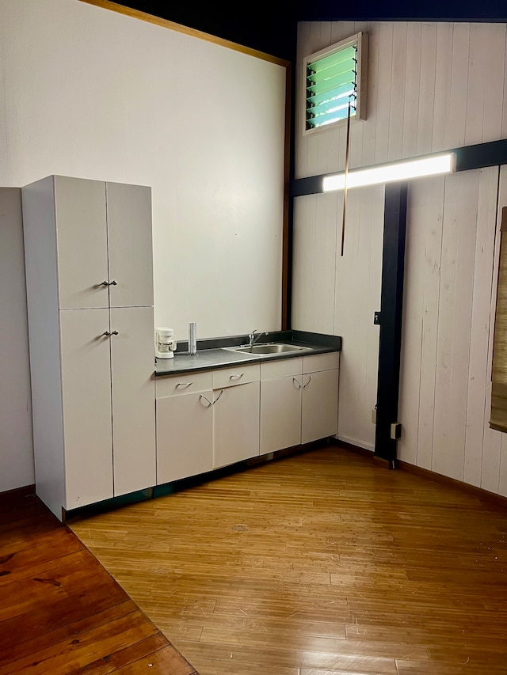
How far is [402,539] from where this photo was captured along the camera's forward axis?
3043mm

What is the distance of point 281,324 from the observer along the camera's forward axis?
488cm

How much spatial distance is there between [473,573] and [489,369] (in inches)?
51.4

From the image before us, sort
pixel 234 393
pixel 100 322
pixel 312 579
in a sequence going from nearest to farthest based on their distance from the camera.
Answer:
pixel 312 579 < pixel 100 322 < pixel 234 393

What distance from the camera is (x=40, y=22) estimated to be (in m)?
3.29

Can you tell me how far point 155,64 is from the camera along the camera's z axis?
150 inches

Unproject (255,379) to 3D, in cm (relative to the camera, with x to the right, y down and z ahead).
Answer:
(1, 31, 396)

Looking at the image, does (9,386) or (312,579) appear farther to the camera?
(9,386)

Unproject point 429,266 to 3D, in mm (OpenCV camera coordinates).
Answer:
(1241, -502, 3797)

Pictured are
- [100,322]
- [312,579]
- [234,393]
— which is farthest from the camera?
[234,393]

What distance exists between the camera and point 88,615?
2.37 meters

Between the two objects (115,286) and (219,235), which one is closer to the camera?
(115,286)

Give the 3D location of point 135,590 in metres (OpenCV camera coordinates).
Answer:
(-0.55, 1.19, 2.53)

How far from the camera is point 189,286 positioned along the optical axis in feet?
13.7

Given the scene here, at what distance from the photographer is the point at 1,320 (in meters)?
3.38

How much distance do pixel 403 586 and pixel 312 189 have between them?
3.11 m

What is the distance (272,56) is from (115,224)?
7.57 feet

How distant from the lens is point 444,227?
3.68 meters

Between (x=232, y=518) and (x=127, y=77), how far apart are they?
300cm

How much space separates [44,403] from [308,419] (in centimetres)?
204

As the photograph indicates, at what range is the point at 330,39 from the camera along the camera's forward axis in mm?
4293

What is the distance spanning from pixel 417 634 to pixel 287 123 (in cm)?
391

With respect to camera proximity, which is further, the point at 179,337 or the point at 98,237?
the point at 179,337
